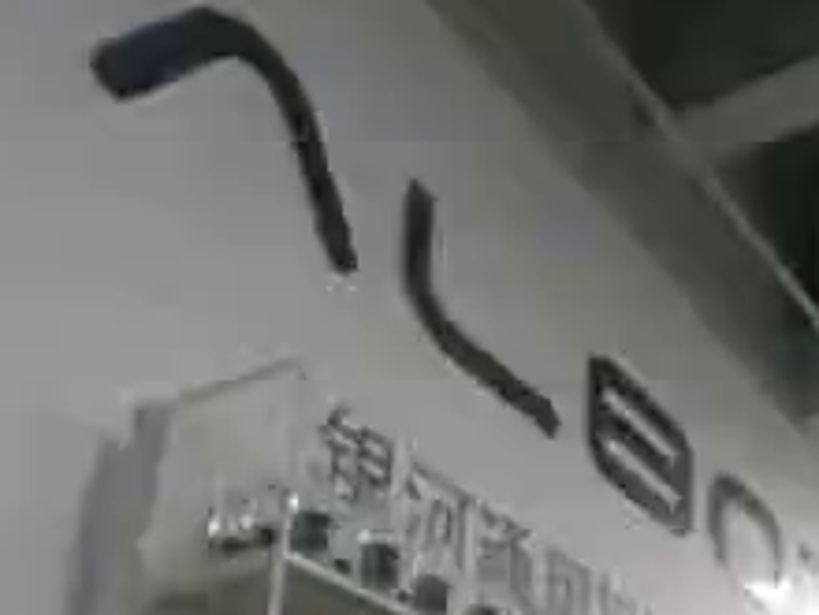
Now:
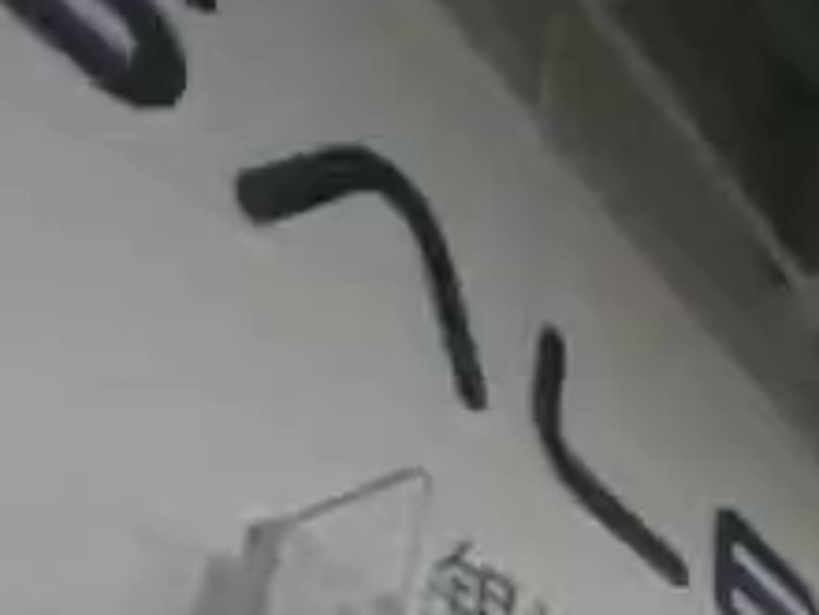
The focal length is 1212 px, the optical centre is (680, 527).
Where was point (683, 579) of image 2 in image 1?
[555, 427]
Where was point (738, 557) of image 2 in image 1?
[610, 402]
